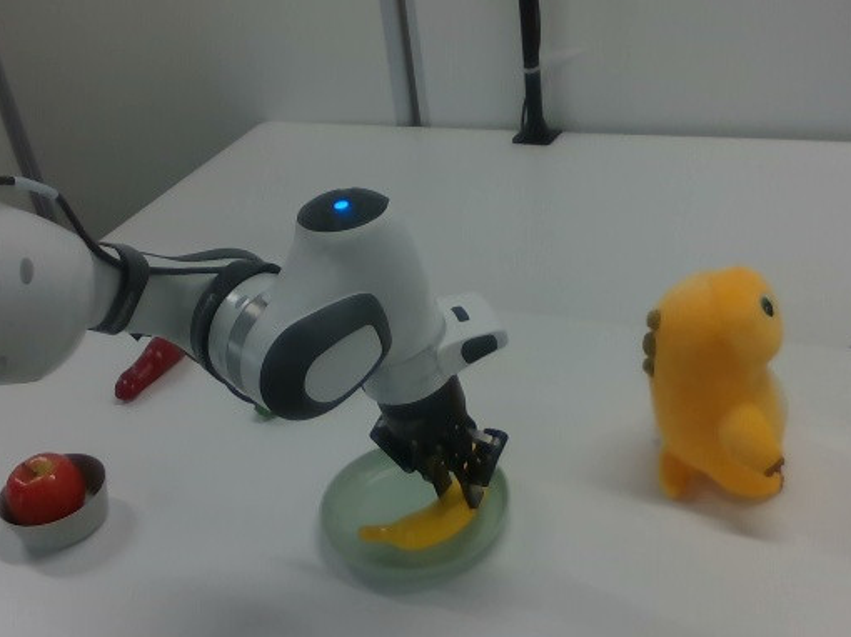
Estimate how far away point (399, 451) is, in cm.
95.7
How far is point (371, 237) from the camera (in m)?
0.736
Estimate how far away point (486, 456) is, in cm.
89.1
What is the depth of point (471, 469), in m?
0.941
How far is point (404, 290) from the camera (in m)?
0.770
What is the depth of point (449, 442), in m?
0.903
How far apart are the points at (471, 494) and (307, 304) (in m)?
0.315
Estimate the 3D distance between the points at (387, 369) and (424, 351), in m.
0.033
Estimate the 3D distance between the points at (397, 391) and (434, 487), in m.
0.181
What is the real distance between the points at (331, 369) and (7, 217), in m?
0.253
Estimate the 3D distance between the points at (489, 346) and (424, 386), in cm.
6.5
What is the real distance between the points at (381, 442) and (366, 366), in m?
0.212
